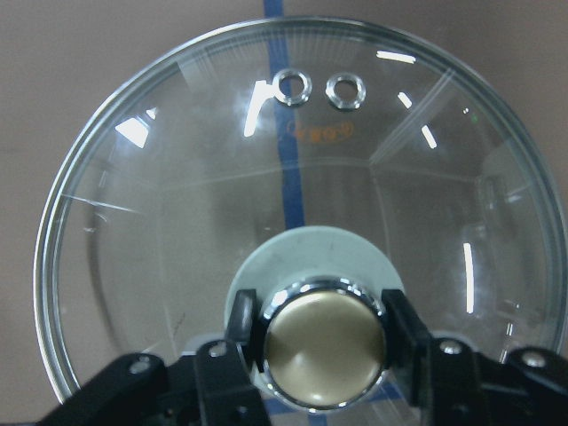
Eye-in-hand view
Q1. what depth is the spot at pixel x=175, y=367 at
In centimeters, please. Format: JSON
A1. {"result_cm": 11.1}

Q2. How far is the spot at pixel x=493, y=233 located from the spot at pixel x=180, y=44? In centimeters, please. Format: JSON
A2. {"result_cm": 17.5}

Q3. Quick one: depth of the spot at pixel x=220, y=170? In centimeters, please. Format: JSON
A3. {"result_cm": 20.6}

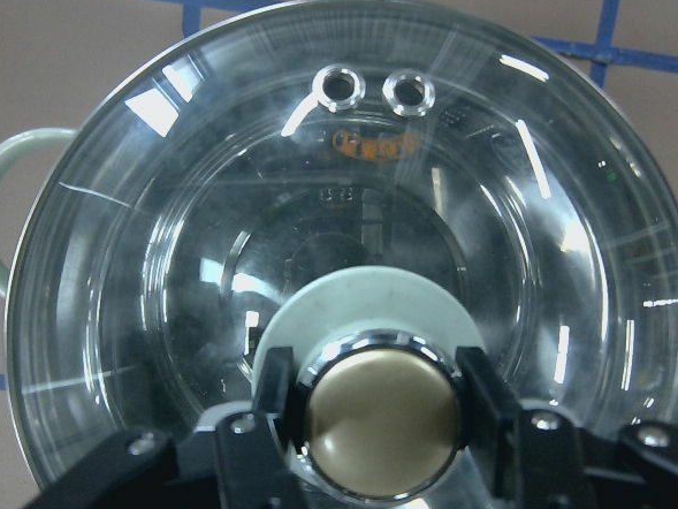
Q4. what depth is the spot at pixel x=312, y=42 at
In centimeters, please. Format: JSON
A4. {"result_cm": 16.9}

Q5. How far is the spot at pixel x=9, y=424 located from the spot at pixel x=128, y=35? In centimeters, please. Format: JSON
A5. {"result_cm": 24.3}

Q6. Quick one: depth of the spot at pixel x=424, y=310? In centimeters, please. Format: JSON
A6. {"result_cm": 14.4}

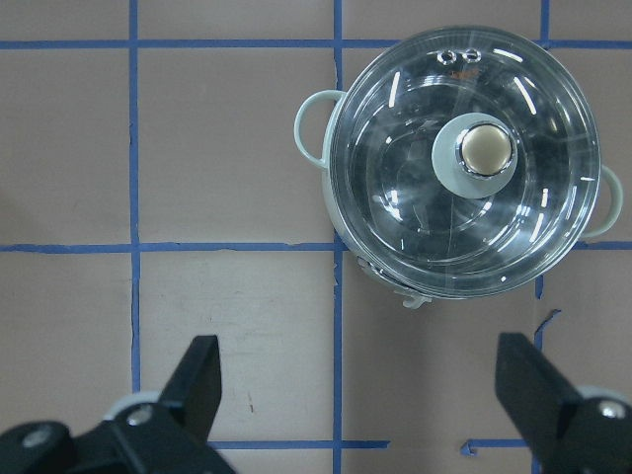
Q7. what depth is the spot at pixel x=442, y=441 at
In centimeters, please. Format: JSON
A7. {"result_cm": 54.8}

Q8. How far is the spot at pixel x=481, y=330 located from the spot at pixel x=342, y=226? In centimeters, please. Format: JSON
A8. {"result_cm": 24.6}

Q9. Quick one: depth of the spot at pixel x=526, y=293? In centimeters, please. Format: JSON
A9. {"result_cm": 54.5}

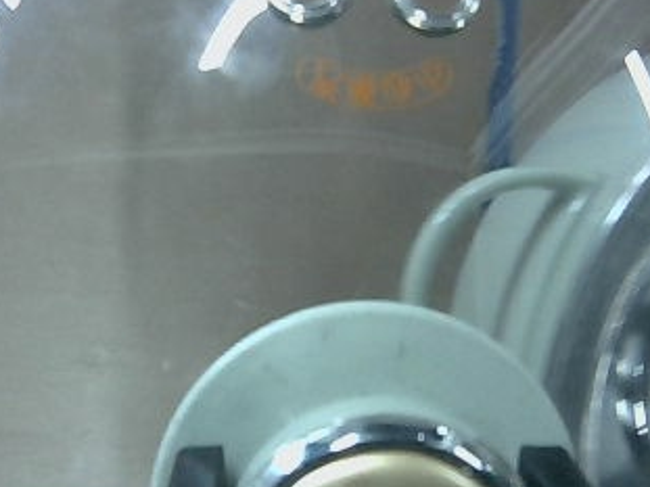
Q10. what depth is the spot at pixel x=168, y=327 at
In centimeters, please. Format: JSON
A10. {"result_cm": 38.4}

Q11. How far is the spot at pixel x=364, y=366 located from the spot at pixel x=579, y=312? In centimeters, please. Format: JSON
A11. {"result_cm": 8.0}

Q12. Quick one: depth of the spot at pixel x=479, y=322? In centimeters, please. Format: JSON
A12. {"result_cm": 22.2}

